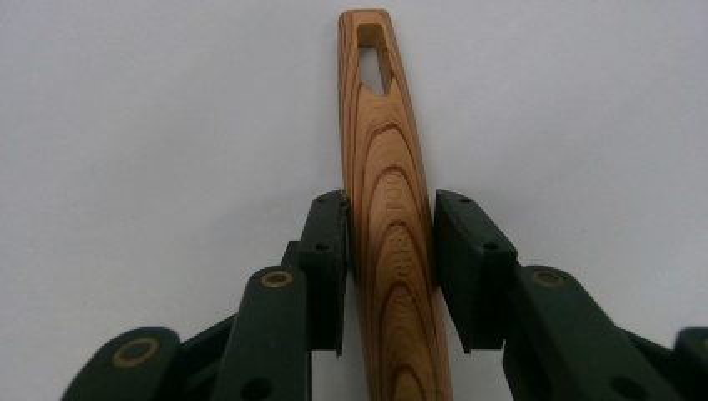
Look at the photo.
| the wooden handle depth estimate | 89 mm |
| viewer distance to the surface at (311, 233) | 77 mm |
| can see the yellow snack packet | No |
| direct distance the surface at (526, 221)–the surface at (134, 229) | 121 mm |
